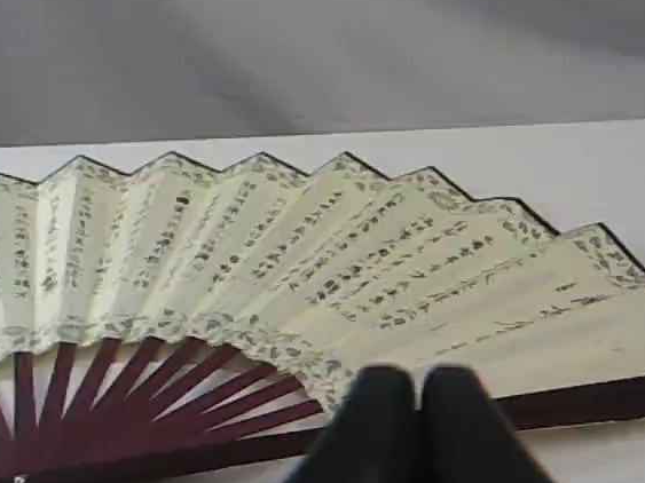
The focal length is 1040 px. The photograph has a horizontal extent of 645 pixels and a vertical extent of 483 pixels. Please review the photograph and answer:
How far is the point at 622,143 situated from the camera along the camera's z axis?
0.647 metres

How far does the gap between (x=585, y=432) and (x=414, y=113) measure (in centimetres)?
98.9

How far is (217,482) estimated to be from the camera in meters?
0.411

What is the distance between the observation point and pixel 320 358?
1.495ft

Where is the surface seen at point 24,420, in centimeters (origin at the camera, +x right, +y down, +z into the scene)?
(-12.1, 7.3, 44.3)

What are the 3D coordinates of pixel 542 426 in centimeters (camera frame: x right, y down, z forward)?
(8.8, 7.4, 41.3)

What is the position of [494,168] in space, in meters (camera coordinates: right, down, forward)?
(0.105, -0.044, 0.627)

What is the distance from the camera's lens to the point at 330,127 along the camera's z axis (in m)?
1.399

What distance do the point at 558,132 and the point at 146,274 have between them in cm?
28.8

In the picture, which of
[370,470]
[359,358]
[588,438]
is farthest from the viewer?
[359,358]

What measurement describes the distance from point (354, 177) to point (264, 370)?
0.641ft

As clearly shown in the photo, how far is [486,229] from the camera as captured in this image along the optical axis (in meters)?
0.552

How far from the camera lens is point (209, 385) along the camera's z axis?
44.5 cm

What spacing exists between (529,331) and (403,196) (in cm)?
14.5

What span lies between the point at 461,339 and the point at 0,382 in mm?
203

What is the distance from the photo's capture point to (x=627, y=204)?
0.578 meters

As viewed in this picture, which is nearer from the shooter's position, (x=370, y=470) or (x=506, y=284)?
(x=370, y=470)

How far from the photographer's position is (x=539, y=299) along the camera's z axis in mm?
492

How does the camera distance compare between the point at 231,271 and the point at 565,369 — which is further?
the point at 231,271

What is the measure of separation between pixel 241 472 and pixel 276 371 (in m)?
0.049

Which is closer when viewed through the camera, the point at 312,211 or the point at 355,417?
the point at 355,417

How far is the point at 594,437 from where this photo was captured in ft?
1.358

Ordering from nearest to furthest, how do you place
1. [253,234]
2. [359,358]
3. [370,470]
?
[370,470], [359,358], [253,234]
